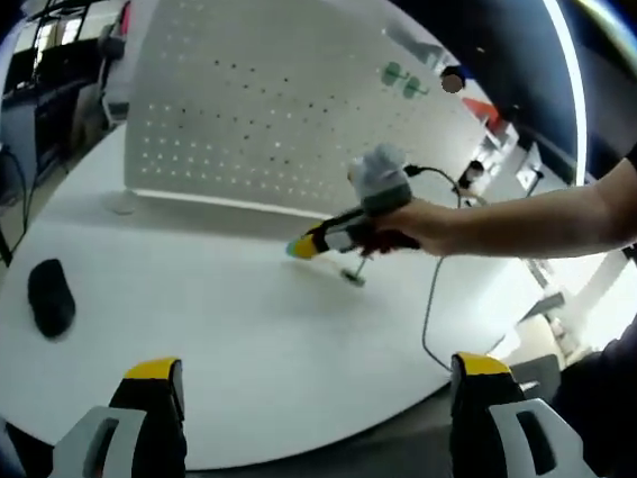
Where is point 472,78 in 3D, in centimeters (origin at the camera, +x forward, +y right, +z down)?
(261.0, 249.9, -263.5)

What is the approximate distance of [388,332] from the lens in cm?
32.6

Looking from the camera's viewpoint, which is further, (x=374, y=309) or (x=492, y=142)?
(x=492, y=142)

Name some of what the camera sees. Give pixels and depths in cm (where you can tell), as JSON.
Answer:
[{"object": "thin cable", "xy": [429, 309]}, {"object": "black computer mouse", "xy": [51, 297]}, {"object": "white table", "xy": [233, 333], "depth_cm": 23.3}]

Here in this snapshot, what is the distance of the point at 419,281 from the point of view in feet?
1.54

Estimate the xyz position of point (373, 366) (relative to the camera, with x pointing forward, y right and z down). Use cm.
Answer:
(27.0, 7.1, 16.2)

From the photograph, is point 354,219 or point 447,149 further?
point 447,149

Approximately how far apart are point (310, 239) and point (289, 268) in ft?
0.19

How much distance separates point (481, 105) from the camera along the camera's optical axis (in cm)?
295.0

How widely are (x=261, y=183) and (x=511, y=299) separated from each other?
37.24 inches

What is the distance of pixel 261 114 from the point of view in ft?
1.01

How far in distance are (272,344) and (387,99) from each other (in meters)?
0.41

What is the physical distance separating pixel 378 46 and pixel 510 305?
87.5 cm

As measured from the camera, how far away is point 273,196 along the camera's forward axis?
16.46 inches

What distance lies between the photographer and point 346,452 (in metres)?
0.17

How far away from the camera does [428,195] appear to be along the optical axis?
0.56 metres

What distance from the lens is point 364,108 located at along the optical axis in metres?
0.35

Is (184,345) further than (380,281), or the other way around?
(380,281)
